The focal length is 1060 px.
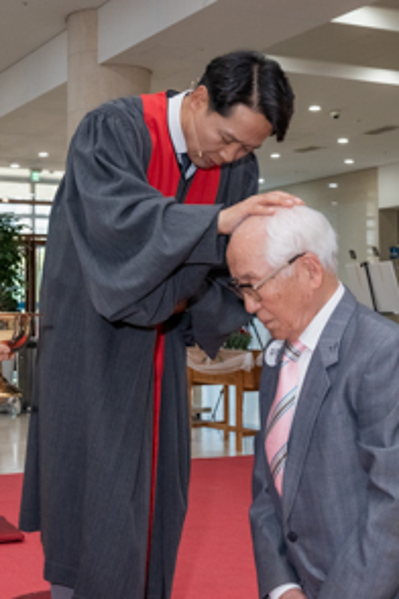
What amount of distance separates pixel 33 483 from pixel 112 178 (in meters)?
0.89

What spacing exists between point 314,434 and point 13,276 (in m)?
12.8

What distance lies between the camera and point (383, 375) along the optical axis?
1.96 metres

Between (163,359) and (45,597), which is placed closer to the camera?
(163,359)

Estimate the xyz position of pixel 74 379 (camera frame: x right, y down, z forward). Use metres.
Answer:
(-0.30, 0.19, 2.54)

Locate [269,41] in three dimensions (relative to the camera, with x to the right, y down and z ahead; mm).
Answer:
(649, -2402, 9969)

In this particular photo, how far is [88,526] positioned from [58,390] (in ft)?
1.09

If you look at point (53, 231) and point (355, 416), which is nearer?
point (355, 416)

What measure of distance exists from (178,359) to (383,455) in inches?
34.5

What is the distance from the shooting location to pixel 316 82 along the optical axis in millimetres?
13127

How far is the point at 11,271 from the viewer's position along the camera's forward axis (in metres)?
14.5

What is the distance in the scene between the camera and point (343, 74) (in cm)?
1293

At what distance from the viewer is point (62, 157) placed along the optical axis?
17.0 meters

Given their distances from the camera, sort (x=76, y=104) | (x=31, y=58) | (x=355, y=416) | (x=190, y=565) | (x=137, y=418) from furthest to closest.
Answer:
(x=31, y=58) → (x=76, y=104) → (x=190, y=565) → (x=137, y=418) → (x=355, y=416)

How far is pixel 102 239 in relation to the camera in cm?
222

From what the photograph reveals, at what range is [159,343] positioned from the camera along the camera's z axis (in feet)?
8.54

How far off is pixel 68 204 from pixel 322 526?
3.11 ft

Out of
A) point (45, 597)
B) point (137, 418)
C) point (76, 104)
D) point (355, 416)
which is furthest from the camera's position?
point (76, 104)

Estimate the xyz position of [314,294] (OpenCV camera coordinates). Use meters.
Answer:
(0.22, -0.01, 2.03)

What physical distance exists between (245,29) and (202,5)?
831 mm

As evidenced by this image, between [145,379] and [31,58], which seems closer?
[145,379]

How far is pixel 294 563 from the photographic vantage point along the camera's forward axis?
6.98 feet

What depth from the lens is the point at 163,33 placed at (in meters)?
9.52
